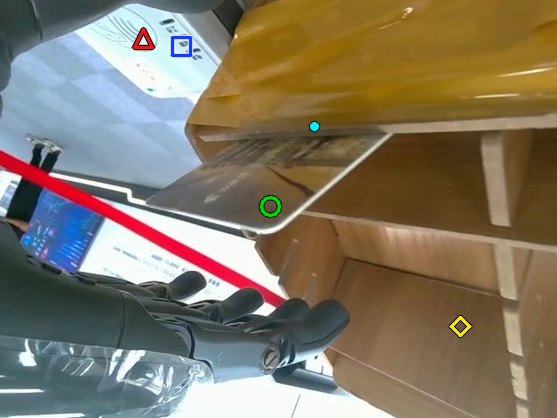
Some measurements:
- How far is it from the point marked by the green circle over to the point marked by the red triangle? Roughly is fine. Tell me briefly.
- About 13 cm.
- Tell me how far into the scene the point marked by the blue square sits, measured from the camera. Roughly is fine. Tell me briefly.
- The point marked by the blue square sits about 16 cm away.
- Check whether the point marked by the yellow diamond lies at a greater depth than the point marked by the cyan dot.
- yes
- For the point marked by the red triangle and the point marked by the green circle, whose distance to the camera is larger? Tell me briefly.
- I think the point marked by the red triangle.
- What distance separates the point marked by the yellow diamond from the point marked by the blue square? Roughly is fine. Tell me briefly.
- Just about 17 cm.
